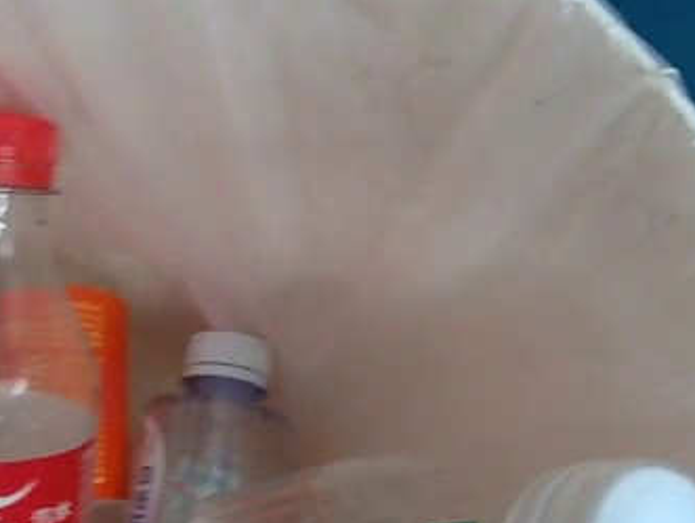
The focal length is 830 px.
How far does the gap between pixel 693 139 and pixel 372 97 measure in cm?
6.7

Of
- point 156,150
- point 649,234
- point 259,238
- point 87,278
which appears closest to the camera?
point 649,234

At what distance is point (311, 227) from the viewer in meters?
0.225

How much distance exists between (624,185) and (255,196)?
104mm

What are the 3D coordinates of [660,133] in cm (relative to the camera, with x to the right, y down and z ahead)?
(5.2, -2.1, 14.1)

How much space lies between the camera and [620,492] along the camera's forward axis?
0.139 m

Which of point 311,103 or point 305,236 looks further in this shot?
point 305,236

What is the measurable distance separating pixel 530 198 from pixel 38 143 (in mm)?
122

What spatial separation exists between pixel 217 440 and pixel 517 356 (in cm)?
12.2

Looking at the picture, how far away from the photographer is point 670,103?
5.43 inches

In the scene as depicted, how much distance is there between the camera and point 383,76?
173 millimetres

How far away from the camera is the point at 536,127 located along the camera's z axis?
16.0 centimetres

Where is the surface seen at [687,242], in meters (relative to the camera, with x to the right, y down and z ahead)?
(0.059, -0.003, 0.146)

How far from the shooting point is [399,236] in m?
0.206

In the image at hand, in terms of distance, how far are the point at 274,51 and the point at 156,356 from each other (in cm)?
18.2

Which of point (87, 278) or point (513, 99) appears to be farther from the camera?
point (87, 278)

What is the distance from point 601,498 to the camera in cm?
13.9

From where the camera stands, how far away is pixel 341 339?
25.5cm

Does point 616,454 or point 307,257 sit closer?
point 616,454

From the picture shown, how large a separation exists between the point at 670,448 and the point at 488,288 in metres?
0.054

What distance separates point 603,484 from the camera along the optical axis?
0.141m

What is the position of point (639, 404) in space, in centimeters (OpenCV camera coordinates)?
(5.8, 2.9, 16.6)

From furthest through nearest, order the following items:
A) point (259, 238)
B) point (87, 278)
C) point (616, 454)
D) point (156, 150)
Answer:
point (87, 278) → point (259, 238) → point (156, 150) → point (616, 454)
